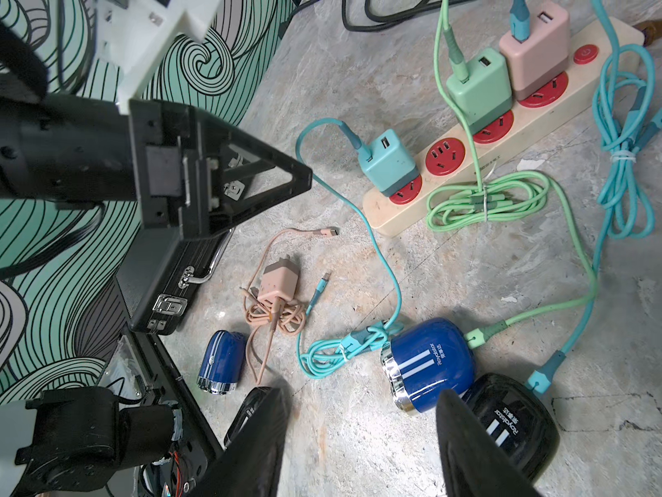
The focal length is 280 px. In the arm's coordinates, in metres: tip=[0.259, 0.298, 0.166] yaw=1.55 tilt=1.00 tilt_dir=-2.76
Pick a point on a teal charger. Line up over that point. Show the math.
Teal charger: pixel (386, 161)
Where the gripper would land: (465, 392)
Error right in the picture ≈ -0.027 m
Error up in the picture ≈ 0.170 m
Picture right, in the arm's axes = (cos(yaw), sin(yaw)) = (cos(1.55), sin(1.55)) = (0.021, 1.000)
Picture up, in the arm's axes = (-sin(yaw), cos(yaw)) = (-1.000, 0.021)
Move = error right * picture right + error up * picture up = -0.027 * (0.021, 1.000) + 0.170 * (-1.000, 0.021) = (-0.171, -0.023) m
New position = tip + move = (0.259, 0.298) + (-0.171, -0.023) = (0.088, 0.275) m
Length of the move = sqrt((-0.171)^2 + (-0.023)^2) = 0.173 m
Lined up to begin with (within 0.02 m)? 0.173 >= 0.02, so no
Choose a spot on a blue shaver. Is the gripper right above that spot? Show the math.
Blue shaver: pixel (430, 362)
Where the gripper would land: (465, 392)
Error right in the picture ≈ -0.016 m
Error up in the picture ≈ 0.020 m
Picture right, in the arm's axes = (cos(yaw), sin(yaw)) = (cos(1.55), sin(1.55)) = (0.021, 1.000)
Picture up, in the arm's axes = (-sin(yaw), cos(yaw)) = (-1.000, 0.021)
Move = error right * picture right + error up * picture up = -0.016 * (0.021, 1.000) + 0.020 * (-1.000, 0.021) = (-0.020, -0.016) m
New position = tip + move = (0.259, 0.298) + (-0.020, -0.016) = (0.239, 0.282) m
Length of the move = sqrt((-0.020)^2 + (-0.016)^2) = 0.026 m
Lined up (within 0.02 m)? 0.026 >= 0.02, so no
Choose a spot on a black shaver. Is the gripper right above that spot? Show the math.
Black shaver: pixel (507, 426)
Where the gripper would land: (465, 392)
Error right in the picture ≈ 0.028 m
Error up in the picture ≈ -0.016 m
Picture right, in the arm's axes = (cos(yaw), sin(yaw)) = (cos(1.55), sin(1.55)) = (0.021, 1.000)
Picture up, in the arm's axes = (-sin(yaw), cos(yaw)) = (-1.000, 0.021)
Move = error right * picture right + error up * picture up = 0.028 * (0.021, 1.000) + (-0.016) * (-1.000, 0.021) = (0.017, 0.028) m
New position = tip + move = (0.259, 0.298) + (0.017, 0.028) = (0.276, 0.326) m
Length of the move = sqrt(0.017^2 + 0.028^2) = 0.033 m
Lined up (within 0.02 m)? 0.033 >= 0.02, so no
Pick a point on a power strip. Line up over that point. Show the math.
Power strip: pixel (386, 213)
Where the gripper would land: (465, 392)
Error right in the picture ≈ -0.048 m
Error up in the picture ≈ 0.151 m
Picture right, in the arm's axes = (cos(yaw), sin(yaw)) = (cos(1.55), sin(1.55)) = (0.021, 1.000)
Picture up, in the arm's axes = (-sin(yaw), cos(yaw)) = (-1.000, 0.021)
Move = error right * picture right + error up * picture up = -0.048 * (0.021, 1.000) + 0.151 * (-1.000, 0.021) = (-0.152, -0.045) m
New position = tip + move = (0.259, 0.298) + (-0.152, -0.045) = (0.107, 0.253) m
Length of the move = sqrt((-0.152)^2 + (-0.045)^2) = 0.159 m
Lined up to begin with (within 0.02 m)? 0.159 >= 0.02, so no
